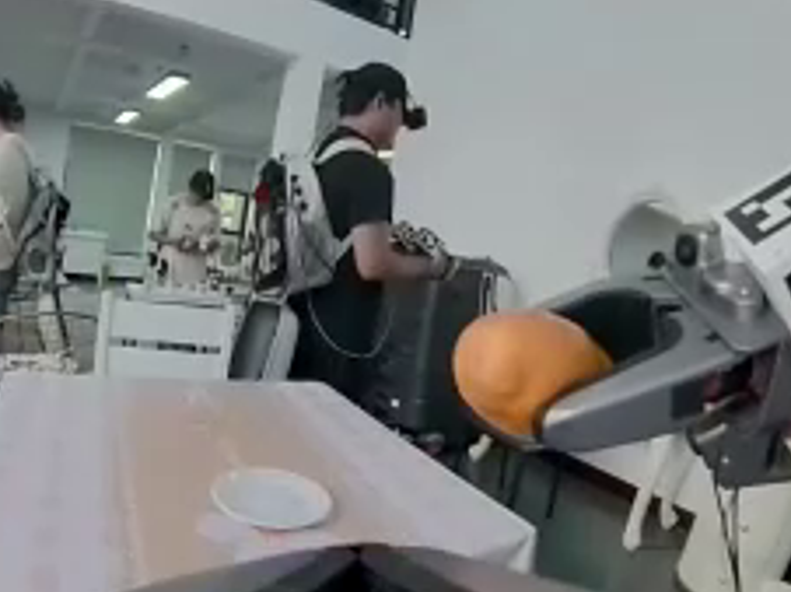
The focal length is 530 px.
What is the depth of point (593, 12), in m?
2.821
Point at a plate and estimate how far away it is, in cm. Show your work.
Location: (274, 499)
Opposite edges: (211, 499), (330, 499)
Size in pixels = 330 - 211 = 119 px
True size ≈ 15.3 cm
Distance = focal length * true size / size in pixels = 530 * 15.3 / 119 = 68.1 cm
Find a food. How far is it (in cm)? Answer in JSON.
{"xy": [519, 373], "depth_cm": 23.1}
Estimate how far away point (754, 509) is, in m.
1.481
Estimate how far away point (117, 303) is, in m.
1.312
